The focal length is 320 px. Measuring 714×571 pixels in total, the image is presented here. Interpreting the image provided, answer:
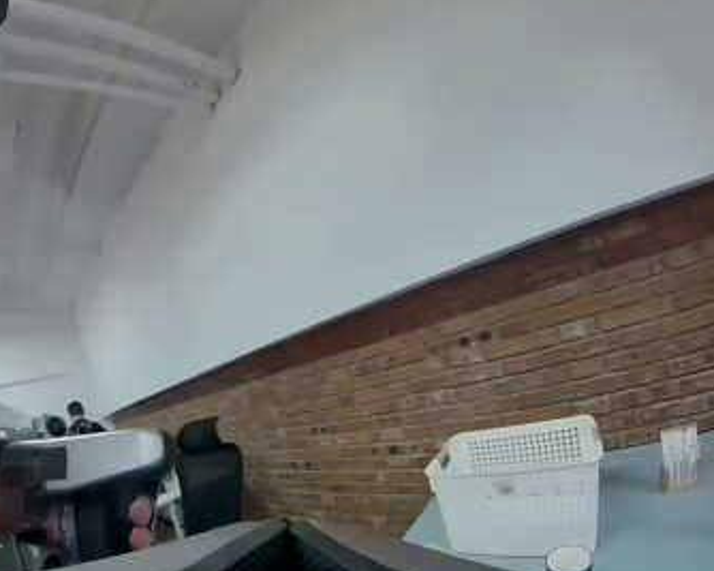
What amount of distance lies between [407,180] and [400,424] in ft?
2.890

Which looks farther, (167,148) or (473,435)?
(167,148)

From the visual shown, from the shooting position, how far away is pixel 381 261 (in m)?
1.129

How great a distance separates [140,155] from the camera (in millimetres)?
2089

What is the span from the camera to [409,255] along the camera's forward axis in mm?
1081

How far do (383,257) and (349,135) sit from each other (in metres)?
0.480

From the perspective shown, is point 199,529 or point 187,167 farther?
point 187,167

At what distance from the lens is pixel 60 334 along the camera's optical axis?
3.186 m

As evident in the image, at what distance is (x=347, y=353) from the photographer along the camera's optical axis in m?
1.343

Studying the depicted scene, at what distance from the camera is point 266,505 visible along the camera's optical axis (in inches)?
62.35

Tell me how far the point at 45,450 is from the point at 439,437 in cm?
120.8

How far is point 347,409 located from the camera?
1.334 m

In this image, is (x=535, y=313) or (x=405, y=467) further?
(x=405, y=467)

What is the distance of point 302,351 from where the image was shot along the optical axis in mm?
1474

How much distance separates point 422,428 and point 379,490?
373 millimetres

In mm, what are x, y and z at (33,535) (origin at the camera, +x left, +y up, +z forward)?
(197, -146, 96)

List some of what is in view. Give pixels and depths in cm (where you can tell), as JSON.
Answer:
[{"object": "cup", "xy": [569, 565]}, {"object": "white perforated plastic basket", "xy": [522, 488], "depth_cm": 52.1}, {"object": "rough brick wall", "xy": [563, 345], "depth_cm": 93.6}]

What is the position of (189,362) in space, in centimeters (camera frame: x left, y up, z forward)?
(103.4, -45.1, 178.5)
